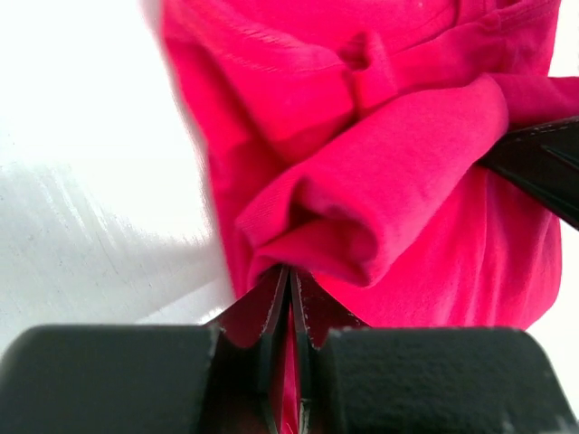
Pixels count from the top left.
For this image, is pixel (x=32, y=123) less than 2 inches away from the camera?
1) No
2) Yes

1)

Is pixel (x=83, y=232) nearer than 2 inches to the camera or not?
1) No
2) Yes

1)

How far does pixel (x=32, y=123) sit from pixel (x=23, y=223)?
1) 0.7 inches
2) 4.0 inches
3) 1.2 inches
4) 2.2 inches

3)

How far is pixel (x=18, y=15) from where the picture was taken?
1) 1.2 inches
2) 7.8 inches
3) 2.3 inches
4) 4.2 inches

4)

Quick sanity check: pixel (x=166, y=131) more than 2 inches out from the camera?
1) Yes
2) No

1)

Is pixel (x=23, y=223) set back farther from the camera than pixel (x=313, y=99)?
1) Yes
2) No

2)

